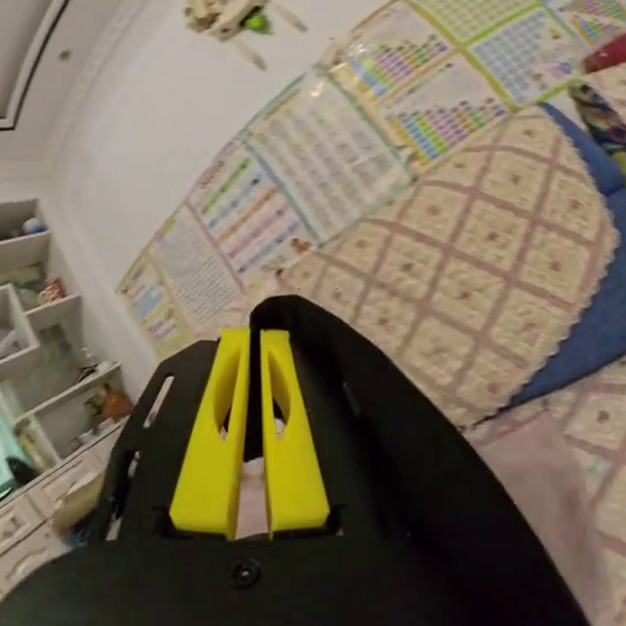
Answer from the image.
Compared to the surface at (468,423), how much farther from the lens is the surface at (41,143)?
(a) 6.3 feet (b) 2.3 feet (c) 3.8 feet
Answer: c
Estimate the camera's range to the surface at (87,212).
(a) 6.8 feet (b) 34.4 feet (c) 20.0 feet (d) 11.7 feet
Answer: a
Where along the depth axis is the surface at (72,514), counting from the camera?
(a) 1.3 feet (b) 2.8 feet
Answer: b
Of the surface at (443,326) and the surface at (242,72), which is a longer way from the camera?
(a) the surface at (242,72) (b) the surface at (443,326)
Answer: a
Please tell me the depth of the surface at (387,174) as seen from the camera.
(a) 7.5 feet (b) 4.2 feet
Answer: b
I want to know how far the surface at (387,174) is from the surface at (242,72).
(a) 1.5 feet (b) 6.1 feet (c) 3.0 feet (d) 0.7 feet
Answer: c
